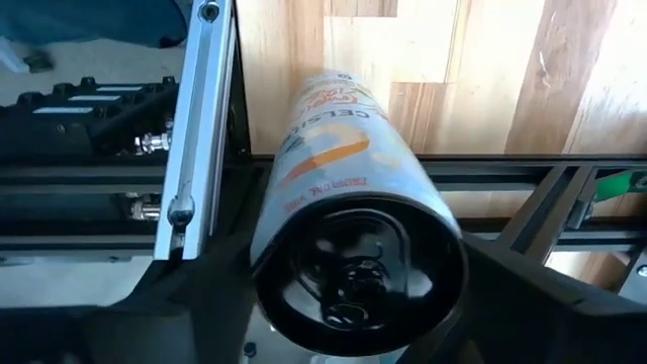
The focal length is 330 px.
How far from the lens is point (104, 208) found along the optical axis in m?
0.235

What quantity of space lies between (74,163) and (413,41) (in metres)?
0.239

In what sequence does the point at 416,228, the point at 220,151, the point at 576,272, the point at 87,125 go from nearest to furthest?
the point at 416,228, the point at 220,151, the point at 87,125, the point at 576,272

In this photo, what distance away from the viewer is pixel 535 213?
16.9cm

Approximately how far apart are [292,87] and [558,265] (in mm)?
272

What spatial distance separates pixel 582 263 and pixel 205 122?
12.72 inches

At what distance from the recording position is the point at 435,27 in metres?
0.199

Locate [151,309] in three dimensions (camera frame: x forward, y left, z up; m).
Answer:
(0.055, 0.030, -0.022)

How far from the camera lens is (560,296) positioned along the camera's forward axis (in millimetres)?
62

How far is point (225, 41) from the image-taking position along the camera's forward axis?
181mm

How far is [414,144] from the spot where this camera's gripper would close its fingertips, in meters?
0.141

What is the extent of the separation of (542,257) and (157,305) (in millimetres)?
151

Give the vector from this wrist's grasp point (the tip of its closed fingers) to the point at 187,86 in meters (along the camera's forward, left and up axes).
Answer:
(0.054, 0.081, 0.066)

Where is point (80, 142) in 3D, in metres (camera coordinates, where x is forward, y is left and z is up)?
(0.232, 0.178, 0.029)

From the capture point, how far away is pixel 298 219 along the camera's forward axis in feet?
0.246

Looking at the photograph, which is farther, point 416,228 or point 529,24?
point 529,24

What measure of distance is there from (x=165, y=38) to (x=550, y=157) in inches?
36.32

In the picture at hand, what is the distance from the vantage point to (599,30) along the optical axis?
20.2 cm

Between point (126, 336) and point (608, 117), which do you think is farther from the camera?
point (608, 117)

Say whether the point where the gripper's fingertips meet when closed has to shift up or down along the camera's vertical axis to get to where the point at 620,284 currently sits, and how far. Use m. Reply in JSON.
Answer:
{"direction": "down", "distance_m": 0.068}

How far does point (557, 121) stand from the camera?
227 mm

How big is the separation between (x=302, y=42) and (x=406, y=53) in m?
0.065

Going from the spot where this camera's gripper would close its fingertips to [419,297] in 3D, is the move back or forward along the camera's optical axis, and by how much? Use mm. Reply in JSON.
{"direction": "back", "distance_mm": 21}

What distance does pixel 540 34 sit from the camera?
7.95 inches

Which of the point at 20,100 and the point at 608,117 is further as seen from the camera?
the point at 20,100

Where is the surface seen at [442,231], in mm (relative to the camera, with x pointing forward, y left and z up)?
(80, -28, -12)

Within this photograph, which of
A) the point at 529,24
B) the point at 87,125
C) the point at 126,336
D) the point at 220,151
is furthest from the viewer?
the point at 87,125
